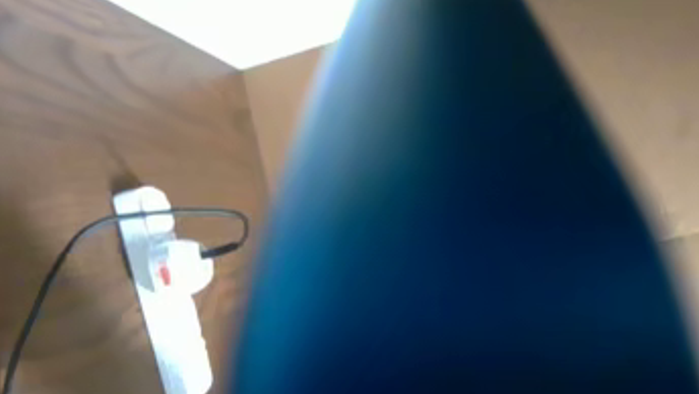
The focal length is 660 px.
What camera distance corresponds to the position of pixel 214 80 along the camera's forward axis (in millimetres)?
980

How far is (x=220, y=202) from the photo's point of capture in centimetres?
88.9

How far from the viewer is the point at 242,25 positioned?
0.897 meters

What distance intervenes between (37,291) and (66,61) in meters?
0.229

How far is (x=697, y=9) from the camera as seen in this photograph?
0.909 m

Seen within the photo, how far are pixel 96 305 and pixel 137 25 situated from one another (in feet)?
1.184

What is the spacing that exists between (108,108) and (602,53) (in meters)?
0.660

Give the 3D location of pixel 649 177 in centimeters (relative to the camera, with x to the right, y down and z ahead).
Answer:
(43.6, -2.9, 92.6)

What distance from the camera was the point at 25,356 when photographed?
1.576ft

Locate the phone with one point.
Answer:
[466, 346]

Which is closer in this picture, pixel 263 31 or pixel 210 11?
pixel 210 11

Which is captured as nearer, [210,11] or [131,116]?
[131,116]

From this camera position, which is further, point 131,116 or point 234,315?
point 234,315

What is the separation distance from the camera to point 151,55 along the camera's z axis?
2.654ft

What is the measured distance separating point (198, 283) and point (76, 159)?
150mm

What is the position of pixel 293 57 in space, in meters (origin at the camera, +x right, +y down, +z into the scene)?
(-0.083, -0.214, 1.071)

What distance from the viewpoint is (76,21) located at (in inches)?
26.57

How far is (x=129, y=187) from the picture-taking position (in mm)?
682
